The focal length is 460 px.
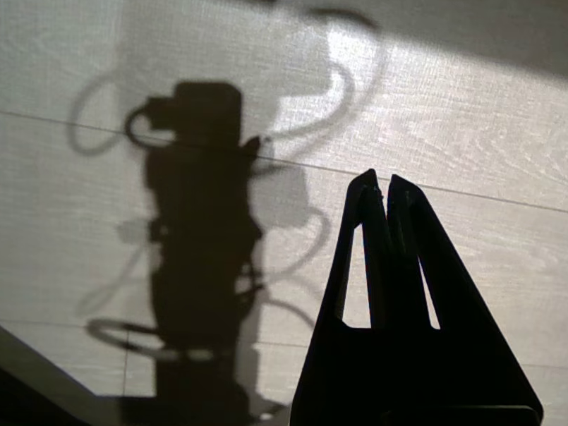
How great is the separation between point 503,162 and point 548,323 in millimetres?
208

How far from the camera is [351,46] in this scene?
1.185 ft

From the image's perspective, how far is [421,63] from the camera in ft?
1.203

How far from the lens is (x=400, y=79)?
371 mm

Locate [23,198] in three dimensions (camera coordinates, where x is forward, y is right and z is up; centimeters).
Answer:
(40.8, -21.1, 1.2)

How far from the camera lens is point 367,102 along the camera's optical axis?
37.9cm

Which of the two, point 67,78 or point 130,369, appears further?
point 130,369

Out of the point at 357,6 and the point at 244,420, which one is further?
the point at 244,420

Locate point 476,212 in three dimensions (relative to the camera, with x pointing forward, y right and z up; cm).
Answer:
(42.1, 18.6, 0.0)

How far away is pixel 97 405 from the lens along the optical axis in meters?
0.498

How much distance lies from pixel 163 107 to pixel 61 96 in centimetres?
7.4

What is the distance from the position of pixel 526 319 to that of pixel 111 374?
0.438 meters

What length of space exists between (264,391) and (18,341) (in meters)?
0.238

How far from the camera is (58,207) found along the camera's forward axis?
41.2 cm

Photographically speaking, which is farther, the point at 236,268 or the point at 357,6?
the point at 236,268

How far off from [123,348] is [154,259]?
0.342 ft

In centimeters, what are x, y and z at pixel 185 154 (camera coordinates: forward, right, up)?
(39.6, -8.1, 4.9)

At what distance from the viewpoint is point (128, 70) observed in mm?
369

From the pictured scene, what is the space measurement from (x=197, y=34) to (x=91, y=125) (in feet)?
0.366

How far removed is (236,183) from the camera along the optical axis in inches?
16.00

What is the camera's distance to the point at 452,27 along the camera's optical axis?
35.5 cm
